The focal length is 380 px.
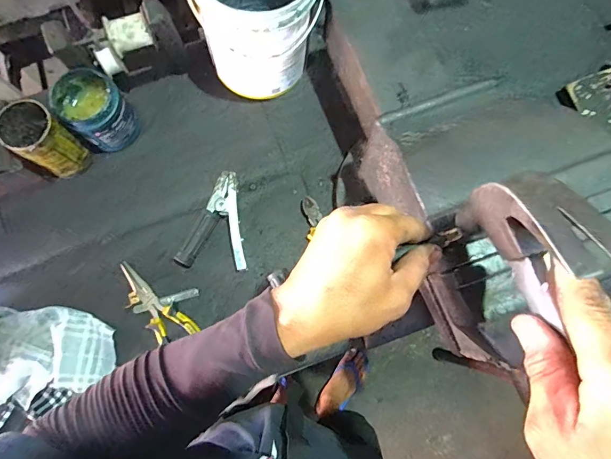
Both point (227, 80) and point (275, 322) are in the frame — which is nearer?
point (275, 322)

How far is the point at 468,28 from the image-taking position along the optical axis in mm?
697

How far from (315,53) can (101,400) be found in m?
0.608

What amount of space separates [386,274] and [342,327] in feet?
0.153

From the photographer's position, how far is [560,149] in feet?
1.144

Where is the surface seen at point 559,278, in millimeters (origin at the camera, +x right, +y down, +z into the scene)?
(143, 27, 218)

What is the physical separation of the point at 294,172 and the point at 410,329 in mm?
304

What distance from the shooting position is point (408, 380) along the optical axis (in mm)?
1355

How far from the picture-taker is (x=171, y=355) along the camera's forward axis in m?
0.292

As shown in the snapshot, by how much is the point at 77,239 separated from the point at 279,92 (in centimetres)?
40.5

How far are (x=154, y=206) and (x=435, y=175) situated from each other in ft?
1.454

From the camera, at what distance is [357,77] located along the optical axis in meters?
0.514

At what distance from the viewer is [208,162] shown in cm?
62.2

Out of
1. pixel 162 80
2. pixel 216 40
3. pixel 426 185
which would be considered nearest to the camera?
pixel 426 185

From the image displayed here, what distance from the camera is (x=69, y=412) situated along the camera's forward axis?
0.292 meters

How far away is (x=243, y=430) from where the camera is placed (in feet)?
1.748

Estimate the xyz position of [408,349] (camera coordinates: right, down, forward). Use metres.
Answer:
(0.366, 0.429, 1.369)

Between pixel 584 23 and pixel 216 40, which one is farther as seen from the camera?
pixel 584 23

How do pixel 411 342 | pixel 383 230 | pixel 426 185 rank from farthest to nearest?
1. pixel 411 342
2. pixel 426 185
3. pixel 383 230

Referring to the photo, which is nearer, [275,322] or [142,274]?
[275,322]

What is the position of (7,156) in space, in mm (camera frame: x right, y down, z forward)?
(-417, -103, 530)

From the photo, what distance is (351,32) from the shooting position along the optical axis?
503 mm

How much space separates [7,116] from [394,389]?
1317 millimetres
